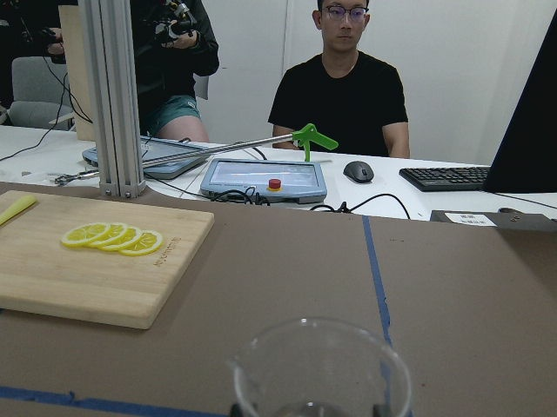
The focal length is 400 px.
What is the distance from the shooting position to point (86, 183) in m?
0.954

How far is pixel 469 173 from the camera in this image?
45.73 inches

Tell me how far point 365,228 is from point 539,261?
242mm

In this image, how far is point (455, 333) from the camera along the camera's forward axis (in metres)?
0.418

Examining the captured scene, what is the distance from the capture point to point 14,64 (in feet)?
7.403

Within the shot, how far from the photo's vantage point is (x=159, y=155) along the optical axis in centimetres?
110.9

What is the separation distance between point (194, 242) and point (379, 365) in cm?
27.1

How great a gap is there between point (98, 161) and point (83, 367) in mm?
374

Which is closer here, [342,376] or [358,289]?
[342,376]

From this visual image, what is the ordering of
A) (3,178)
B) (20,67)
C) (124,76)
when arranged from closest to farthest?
1. (124,76)
2. (3,178)
3. (20,67)

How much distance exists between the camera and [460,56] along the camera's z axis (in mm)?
2329

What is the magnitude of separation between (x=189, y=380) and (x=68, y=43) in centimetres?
118.8

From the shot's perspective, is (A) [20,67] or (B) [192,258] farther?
(A) [20,67]

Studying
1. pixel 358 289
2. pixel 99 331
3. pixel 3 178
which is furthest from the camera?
pixel 3 178

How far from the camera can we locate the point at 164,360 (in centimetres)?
36.2

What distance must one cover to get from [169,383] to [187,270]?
0.553 ft

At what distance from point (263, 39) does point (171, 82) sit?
95.3cm

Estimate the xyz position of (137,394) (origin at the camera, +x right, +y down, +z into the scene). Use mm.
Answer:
(-115, 153, 328)

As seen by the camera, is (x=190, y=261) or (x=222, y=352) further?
(x=190, y=261)

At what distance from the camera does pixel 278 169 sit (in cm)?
106.6

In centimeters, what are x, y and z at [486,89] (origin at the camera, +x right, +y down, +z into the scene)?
(123.4, -69.9, 239.1)

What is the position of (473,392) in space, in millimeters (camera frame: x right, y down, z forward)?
(169, 162, 350)

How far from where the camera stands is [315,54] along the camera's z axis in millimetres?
2361
